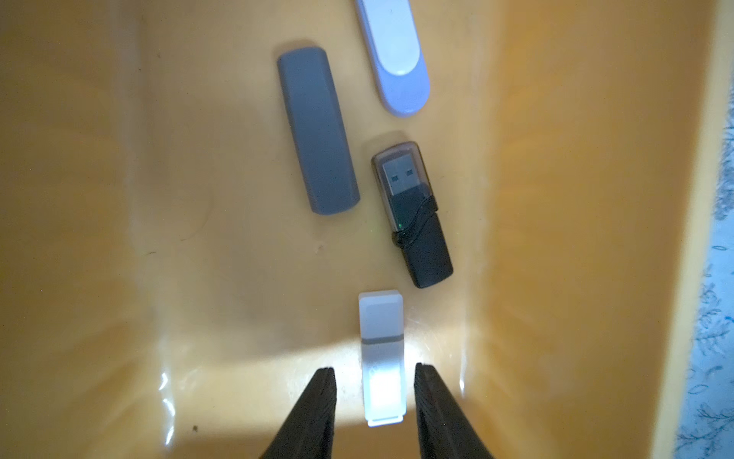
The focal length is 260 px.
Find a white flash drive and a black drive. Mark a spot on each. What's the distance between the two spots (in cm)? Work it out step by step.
White flash drive: pixel (381, 329), depth ≈ 10.9 cm
Black drive: pixel (421, 234), depth ≈ 10.2 cm
Difference in the image plane ≈ 4.1 cm
Depth difference = 10.9 − 10.2 = 0.7 cm
Straight-line distance = √(difference in the image plane² + depth difference²) = √(4.1² + 0.7²) = 4.2 cm
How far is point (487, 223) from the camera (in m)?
0.108
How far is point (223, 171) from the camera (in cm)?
9.5
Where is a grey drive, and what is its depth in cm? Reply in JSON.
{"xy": [316, 131], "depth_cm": 9.3}
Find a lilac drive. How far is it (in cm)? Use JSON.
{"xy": [396, 60], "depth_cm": 9.3}
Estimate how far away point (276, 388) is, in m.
0.109
